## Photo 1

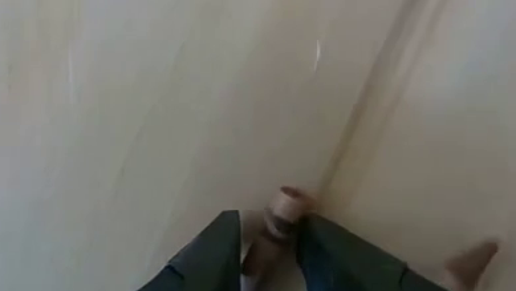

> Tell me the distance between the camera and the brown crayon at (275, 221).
9.7 cm
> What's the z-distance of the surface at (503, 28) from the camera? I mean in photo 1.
9.1 cm
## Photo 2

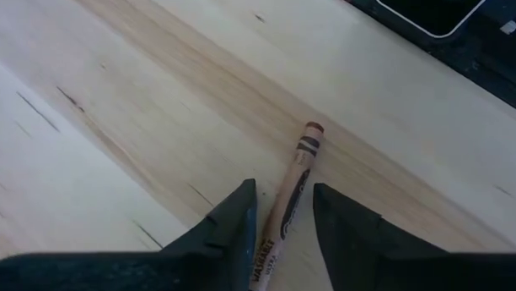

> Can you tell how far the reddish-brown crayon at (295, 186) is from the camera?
9.2 cm
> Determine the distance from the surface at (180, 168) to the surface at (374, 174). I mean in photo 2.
6.9 cm
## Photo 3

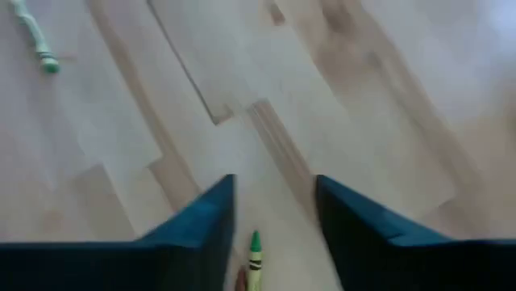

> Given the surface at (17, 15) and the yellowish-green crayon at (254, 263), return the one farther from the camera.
the surface at (17, 15)
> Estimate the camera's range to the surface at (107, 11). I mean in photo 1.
10.1 cm
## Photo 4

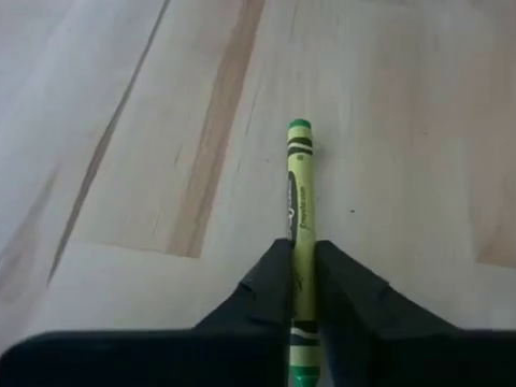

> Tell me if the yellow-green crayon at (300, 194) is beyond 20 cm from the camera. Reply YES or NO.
NO
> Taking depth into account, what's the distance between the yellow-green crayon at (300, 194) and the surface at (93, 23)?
9.6 cm
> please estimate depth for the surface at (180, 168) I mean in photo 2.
9.3 cm
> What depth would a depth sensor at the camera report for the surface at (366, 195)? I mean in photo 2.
9.7 cm
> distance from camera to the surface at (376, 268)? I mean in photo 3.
6.6 cm
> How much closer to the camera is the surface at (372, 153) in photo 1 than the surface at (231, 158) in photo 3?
9.4 cm
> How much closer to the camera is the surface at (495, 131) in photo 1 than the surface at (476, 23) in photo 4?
2.7 cm
